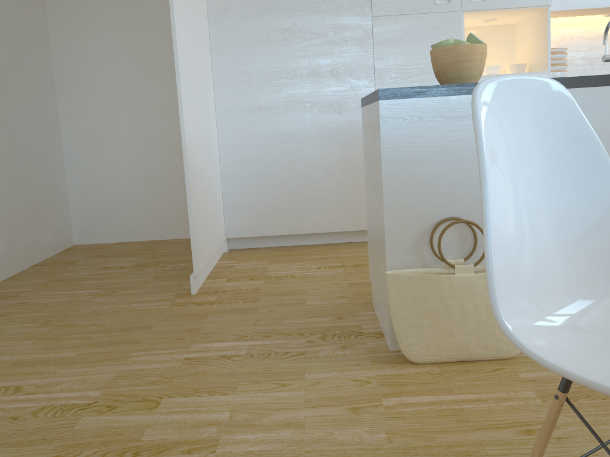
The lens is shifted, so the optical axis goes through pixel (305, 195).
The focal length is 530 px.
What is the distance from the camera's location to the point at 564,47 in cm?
412

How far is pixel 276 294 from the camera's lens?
106 inches

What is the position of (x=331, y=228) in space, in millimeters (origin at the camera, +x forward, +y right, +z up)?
(3711, 187, -236)

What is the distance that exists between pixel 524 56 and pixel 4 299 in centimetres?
383

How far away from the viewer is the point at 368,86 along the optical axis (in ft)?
11.8

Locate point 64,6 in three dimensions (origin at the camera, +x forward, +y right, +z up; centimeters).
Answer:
(412, -188, 148)

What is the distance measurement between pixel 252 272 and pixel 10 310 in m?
1.29

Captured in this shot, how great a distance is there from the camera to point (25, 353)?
212 cm

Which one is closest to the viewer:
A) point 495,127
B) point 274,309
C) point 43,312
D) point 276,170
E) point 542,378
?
point 495,127

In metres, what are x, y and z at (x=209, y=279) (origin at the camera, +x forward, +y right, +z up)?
(3.06, -0.55, -0.49)

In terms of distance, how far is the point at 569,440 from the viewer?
52.9 inches

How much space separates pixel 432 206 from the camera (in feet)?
6.14

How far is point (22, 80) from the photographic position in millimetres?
3713

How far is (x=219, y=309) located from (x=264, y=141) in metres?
1.45

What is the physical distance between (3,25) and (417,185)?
10.2 ft

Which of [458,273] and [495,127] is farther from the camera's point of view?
[458,273]

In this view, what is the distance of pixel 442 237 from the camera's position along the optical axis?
1.88m

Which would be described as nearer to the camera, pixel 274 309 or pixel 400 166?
pixel 400 166

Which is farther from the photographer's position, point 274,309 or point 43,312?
point 43,312

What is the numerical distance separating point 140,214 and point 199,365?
2628 mm

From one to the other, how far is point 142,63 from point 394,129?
2.94 meters

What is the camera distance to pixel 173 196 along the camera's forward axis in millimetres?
4297

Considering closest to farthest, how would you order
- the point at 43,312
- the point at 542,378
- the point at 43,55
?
1. the point at 542,378
2. the point at 43,312
3. the point at 43,55
